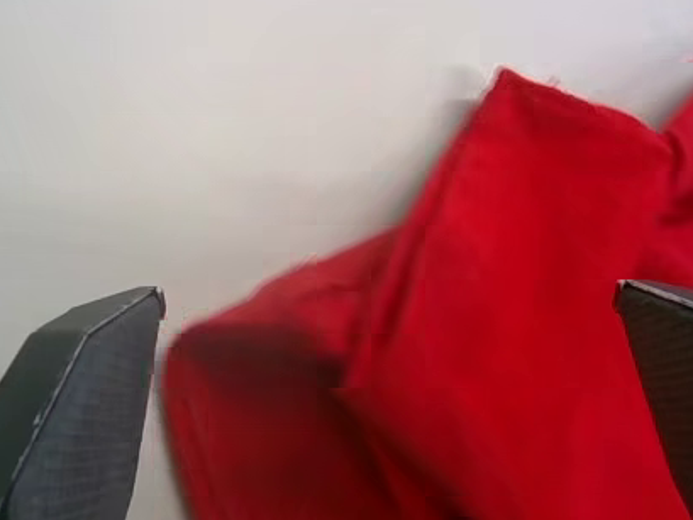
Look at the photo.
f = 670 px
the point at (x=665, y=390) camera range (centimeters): 9.0
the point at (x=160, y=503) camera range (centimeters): 10.7
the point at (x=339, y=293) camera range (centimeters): 11.3
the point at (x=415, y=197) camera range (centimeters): 16.5
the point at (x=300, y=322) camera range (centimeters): 10.8
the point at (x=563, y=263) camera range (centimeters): 14.5
